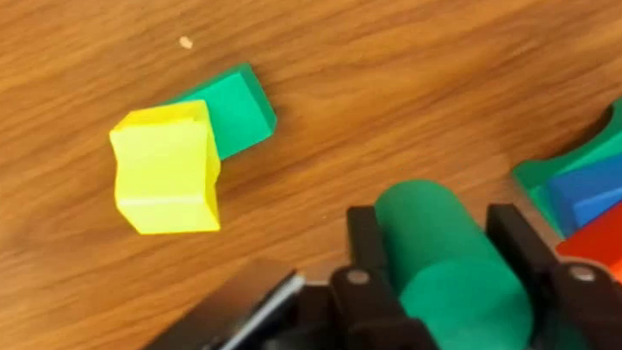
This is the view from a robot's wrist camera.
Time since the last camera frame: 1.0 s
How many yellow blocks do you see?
Just one
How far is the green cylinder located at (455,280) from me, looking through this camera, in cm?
I'd say 13.3 centimeters.
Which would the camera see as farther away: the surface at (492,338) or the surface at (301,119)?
It's the surface at (301,119).
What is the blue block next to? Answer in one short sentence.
The blue block is next to a red block and a green block.
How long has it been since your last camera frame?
1.0 s
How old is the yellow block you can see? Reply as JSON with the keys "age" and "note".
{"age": null, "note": "The block's age can't be told from the photo."}
